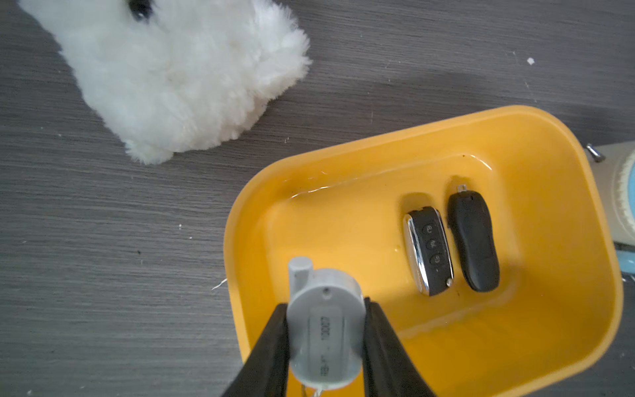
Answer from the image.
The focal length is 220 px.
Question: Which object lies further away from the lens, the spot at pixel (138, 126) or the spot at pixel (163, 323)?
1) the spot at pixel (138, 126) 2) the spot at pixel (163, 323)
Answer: 2

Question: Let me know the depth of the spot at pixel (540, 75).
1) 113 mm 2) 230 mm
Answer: 2

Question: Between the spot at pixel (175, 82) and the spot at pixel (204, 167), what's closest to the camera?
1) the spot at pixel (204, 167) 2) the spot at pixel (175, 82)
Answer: 2

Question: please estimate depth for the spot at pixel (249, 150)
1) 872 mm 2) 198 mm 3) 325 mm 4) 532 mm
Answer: 2

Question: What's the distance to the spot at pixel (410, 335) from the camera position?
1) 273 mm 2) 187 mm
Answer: 2

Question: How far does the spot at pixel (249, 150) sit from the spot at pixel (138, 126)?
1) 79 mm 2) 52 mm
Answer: 1

